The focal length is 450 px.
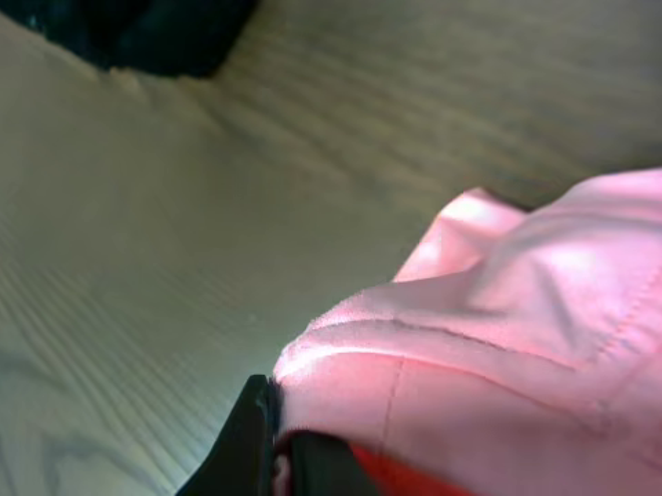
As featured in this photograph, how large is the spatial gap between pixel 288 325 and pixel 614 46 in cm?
19.0

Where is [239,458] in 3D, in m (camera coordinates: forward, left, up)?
(0.060, 0.013, -0.029)

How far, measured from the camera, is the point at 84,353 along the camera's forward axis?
0.839 ft

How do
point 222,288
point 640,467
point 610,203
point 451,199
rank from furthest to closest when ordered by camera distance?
point 222,288 > point 451,199 > point 610,203 > point 640,467

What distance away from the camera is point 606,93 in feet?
0.66

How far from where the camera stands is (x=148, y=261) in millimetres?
257

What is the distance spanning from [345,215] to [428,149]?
0.05 metres

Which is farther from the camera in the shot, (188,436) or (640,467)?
(188,436)

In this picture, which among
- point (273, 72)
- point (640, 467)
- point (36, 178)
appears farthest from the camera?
point (36, 178)

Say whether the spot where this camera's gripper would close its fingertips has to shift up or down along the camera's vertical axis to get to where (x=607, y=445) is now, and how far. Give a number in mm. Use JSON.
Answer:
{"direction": "down", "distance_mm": 31}

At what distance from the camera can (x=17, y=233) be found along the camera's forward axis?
0.30 meters

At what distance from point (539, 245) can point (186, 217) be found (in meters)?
0.18

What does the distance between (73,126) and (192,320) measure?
7.25 inches

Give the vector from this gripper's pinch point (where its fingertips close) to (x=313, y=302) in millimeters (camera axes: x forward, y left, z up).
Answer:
(124, -2, 8)

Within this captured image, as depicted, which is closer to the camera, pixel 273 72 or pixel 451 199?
pixel 451 199

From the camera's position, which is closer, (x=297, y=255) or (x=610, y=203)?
(x=610, y=203)

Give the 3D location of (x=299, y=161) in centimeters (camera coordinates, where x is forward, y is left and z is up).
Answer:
(24.0, 1.7, 4.6)

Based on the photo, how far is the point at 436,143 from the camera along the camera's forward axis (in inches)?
8.60

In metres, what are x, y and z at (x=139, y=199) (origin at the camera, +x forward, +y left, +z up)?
(0.270, 0.120, 0.031)

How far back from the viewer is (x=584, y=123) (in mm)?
201

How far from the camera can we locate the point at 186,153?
26.6 centimetres

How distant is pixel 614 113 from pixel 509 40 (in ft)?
0.19

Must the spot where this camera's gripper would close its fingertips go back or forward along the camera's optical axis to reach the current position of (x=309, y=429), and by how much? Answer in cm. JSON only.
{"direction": "back", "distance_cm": 2.5}

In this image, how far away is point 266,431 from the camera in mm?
67

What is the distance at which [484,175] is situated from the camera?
0.21 meters

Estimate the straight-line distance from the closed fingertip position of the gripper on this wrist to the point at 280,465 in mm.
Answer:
30

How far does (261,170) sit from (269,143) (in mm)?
16
